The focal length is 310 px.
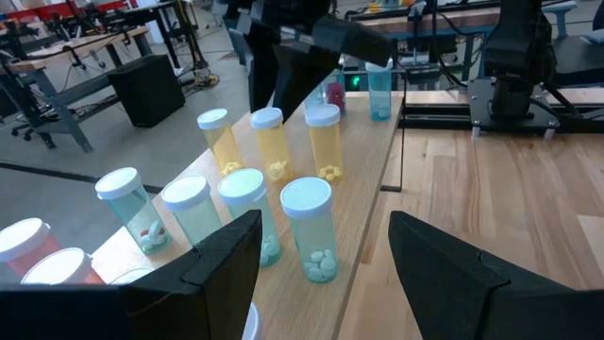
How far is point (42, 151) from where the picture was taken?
293.6 cm

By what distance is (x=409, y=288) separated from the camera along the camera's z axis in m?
0.092

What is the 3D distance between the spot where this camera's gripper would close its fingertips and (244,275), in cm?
3.8

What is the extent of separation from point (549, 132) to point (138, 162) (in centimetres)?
255.9

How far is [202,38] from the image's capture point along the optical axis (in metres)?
5.459

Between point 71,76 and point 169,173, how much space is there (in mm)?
2199

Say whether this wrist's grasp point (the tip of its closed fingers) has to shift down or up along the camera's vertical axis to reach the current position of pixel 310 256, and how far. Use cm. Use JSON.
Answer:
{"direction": "down", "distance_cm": 2.7}

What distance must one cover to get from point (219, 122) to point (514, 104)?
19.36 inches

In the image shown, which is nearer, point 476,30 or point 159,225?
point 159,225

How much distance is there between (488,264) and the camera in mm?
68

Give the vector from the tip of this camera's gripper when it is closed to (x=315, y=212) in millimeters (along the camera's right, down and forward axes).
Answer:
(-5, 0, 38)

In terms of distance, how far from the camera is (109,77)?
2785 millimetres

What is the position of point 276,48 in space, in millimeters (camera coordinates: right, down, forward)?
(-23, -102, 250)

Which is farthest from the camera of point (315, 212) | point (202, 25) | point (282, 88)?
point (202, 25)

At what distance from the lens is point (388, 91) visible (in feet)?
1.032

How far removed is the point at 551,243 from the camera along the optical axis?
33.4cm

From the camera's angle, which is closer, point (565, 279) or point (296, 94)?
point (296, 94)

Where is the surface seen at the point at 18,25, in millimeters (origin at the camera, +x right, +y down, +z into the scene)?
(-2613, -1349, 2778)

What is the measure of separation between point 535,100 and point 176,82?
333.2 centimetres

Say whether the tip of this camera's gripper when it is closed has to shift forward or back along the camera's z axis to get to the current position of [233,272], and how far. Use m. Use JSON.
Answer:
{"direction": "back", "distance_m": 0.037}

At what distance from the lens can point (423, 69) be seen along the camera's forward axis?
230.1cm

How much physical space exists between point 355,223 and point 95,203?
2323 mm

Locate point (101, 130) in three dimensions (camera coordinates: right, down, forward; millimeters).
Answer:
(-2086, -430, 3121)

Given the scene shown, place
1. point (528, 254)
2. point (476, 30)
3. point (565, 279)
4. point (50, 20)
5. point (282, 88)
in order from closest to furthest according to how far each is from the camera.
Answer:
point (282, 88) → point (565, 279) → point (528, 254) → point (476, 30) → point (50, 20)

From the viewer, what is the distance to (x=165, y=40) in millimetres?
3861

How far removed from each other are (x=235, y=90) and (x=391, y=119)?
3.369 meters
